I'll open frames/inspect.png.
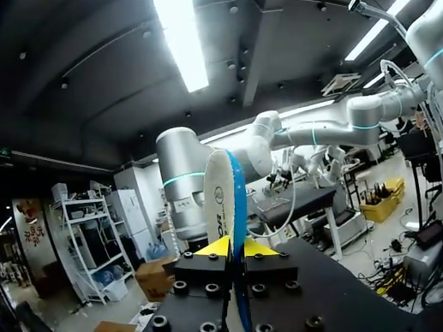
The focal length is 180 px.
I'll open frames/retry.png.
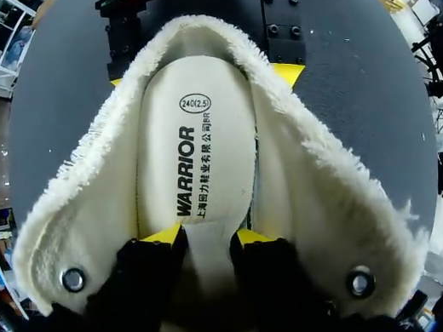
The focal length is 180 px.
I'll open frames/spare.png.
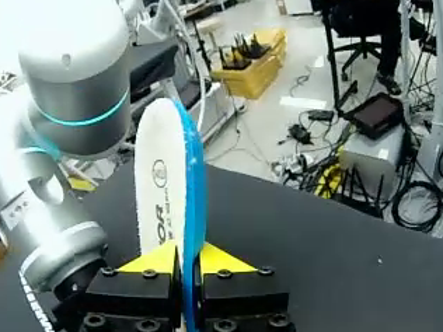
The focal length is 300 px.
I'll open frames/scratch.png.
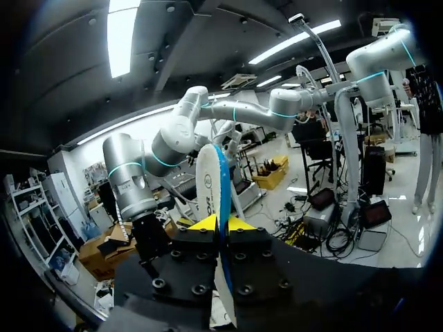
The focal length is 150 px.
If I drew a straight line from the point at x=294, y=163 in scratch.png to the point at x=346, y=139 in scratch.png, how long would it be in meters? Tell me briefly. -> 2.50 meters or so.
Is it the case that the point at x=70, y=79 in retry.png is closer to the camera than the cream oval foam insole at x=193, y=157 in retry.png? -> No.
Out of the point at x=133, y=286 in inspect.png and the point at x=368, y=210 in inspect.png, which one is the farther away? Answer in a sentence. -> I think the point at x=133, y=286 in inspect.png.
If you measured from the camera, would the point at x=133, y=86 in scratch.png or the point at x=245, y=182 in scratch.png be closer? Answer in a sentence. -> Pretty sure it's the point at x=245, y=182 in scratch.png.
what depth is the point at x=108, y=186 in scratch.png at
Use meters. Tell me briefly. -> 2.57 meters from the camera.
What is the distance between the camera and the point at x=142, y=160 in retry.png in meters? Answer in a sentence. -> It's about 0.09 meters away.
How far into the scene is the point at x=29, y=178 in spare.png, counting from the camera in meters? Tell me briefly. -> 0.23 meters from the camera.
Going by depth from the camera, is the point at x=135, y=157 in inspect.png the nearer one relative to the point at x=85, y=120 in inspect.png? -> No.
